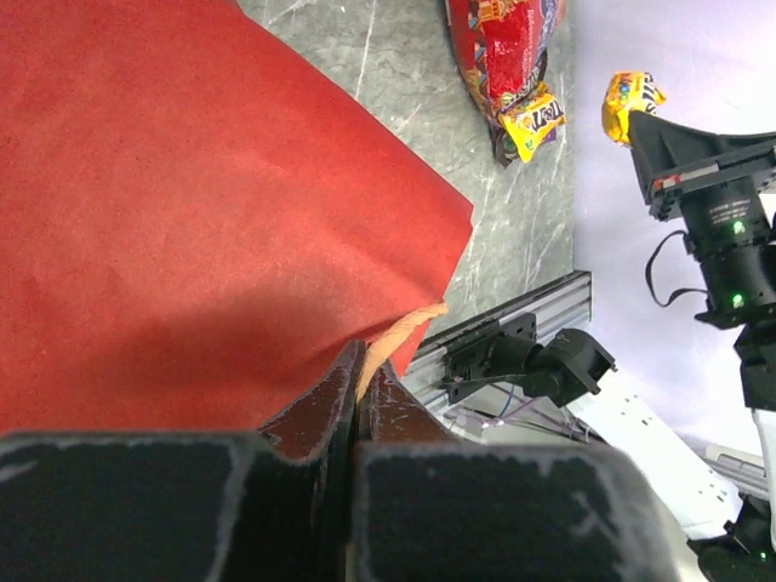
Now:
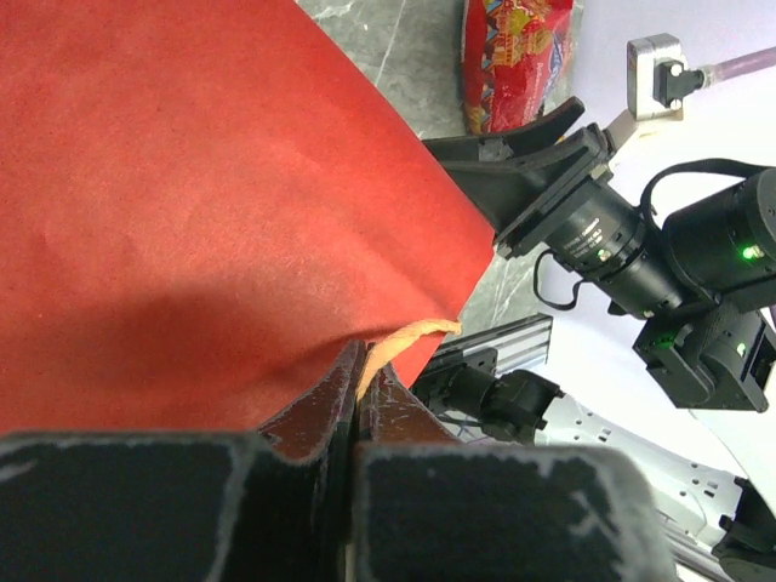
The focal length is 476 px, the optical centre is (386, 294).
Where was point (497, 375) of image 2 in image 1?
[538, 340]
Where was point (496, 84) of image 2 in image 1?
[487, 41]
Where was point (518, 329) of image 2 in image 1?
[555, 289]
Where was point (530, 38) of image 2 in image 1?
out of view
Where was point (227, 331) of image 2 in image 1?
[210, 338]
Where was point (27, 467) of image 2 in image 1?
on the gripper
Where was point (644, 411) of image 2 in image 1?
[701, 356]
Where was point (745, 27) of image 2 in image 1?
out of view
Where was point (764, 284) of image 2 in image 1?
out of view
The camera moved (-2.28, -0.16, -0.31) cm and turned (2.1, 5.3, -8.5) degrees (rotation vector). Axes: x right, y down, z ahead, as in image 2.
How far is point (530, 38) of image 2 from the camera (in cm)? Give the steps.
In image 1: out of view, so can't triangulate
Estimated depth ≈ 45.9 cm
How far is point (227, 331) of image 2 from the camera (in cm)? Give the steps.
In image 1: (210, 338)
Lens distortion: small
Corrected for the turn = (210, 338) rotated by (-2.1, -5.3, 8.5) degrees = (151, 327)
Disparity in x = 151 − 227 = -76 px
Pixels from centre = 151 − 386 = -235 px
Depth = (focal length × move right − pixels from centre × move ahead) ÷ disparity = (476 × (-2.28) − (-235) × (-0.31)) ÷ (-76) = (-1085.28 − 72.85) ÷ (-76) = -1158.13 ÷ (-76) = 15.2 cm
